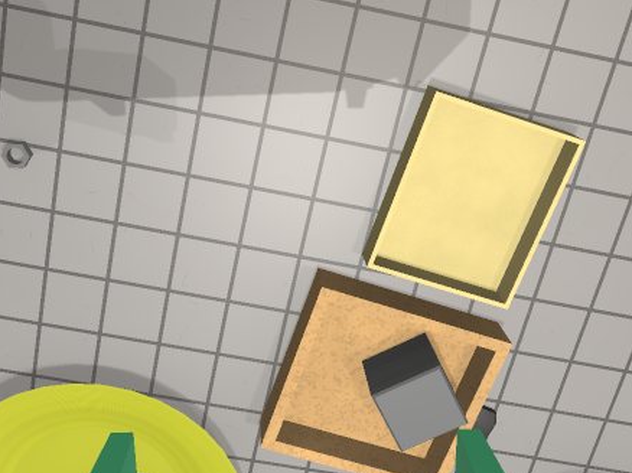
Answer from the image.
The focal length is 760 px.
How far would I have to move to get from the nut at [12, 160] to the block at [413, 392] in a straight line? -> 242 millimetres
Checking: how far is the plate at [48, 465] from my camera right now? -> 448 millimetres
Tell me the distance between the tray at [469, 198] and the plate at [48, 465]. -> 292 millimetres
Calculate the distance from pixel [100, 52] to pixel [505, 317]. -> 266 millimetres
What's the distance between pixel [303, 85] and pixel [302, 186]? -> 54 millimetres
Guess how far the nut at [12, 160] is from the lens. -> 384 millimetres
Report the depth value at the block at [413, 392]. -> 403 millimetres
